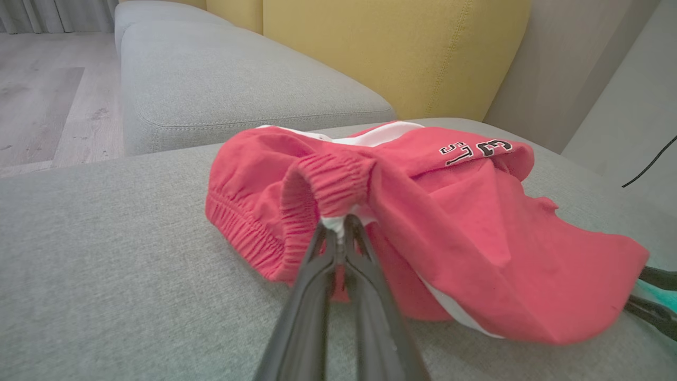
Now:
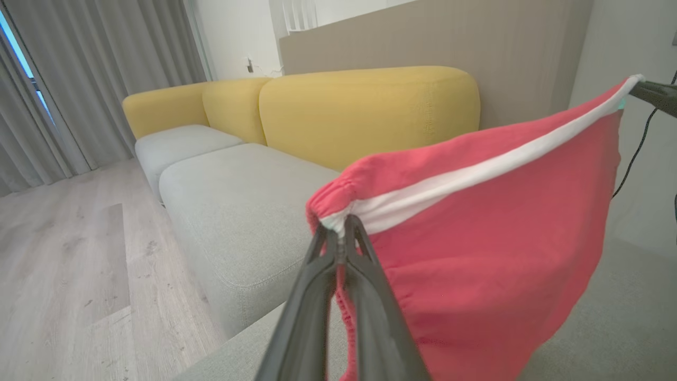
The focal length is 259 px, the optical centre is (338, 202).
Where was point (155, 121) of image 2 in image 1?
out of view
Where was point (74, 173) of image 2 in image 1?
[44, 30]
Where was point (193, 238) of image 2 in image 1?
[128, 77]
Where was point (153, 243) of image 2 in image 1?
[103, 110]
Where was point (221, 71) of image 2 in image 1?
out of view
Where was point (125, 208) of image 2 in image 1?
[86, 72]
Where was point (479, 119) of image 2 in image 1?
[520, 44]
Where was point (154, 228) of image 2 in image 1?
[110, 97]
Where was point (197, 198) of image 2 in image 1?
[152, 44]
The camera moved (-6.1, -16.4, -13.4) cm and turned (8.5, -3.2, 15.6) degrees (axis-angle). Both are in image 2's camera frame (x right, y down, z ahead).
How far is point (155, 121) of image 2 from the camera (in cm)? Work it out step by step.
In image 1: out of view, so can't triangulate
Estimated depth ≈ 215.2 cm
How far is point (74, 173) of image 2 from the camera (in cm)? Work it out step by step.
In image 1: (44, 30)
Lens distortion: too large to triangulate
Estimated depth ≈ 249.4 cm
